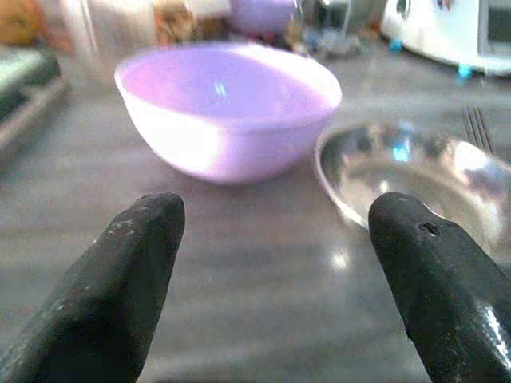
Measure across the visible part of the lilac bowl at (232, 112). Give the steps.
Physical size: about 11.0 cm
Endpoints: (128, 112), (333, 112)
Size in the image = 333 - 128 = 205 px
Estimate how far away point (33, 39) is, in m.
0.412
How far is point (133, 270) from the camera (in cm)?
6.4
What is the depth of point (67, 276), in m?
0.061
